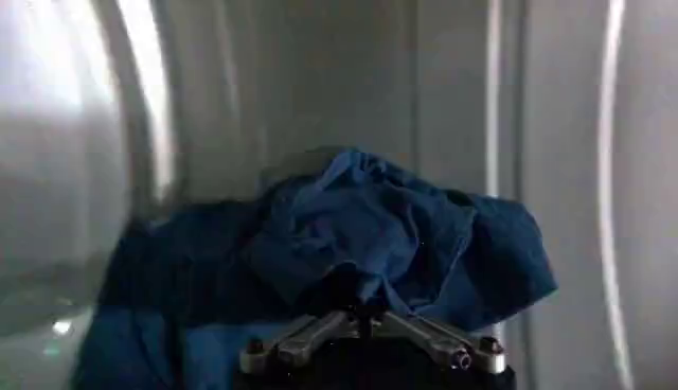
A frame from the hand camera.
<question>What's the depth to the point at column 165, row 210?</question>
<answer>It's about 8.0 inches away.</answer>
